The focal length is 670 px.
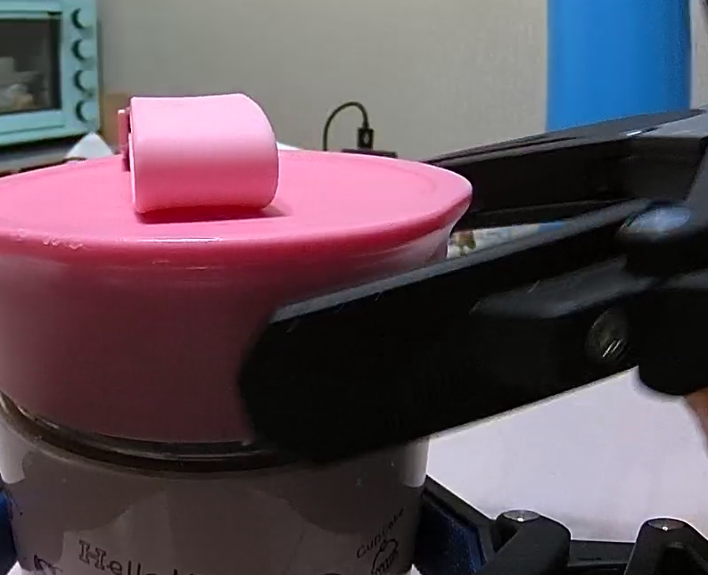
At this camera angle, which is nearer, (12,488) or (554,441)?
(12,488)

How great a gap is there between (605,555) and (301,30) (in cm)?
107.3

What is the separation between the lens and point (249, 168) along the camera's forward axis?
0.266 ft

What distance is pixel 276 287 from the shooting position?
7.1 cm

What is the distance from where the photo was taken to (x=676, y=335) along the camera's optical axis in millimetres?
66

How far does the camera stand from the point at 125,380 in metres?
0.07

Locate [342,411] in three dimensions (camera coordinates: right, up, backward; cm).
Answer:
(-0.1, -1.4, -7.3)

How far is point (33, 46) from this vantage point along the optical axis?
1.09 m

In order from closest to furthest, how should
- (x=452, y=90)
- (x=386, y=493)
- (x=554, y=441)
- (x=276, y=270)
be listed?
(x=276, y=270) → (x=386, y=493) → (x=554, y=441) → (x=452, y=90)

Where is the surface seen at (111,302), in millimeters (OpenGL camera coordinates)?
(-26, -2, -69)

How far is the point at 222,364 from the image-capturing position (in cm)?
7.4

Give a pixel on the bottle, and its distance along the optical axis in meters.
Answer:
(213, 559), 0.081 meters

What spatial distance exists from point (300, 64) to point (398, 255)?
106.0 centimetres

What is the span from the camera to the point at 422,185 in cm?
9.7

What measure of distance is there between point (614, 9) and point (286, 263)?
45.9 centimetres

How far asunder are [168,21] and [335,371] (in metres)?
1.22

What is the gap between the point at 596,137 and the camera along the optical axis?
152 millimetres

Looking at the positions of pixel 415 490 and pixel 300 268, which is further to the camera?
pixel 415 490
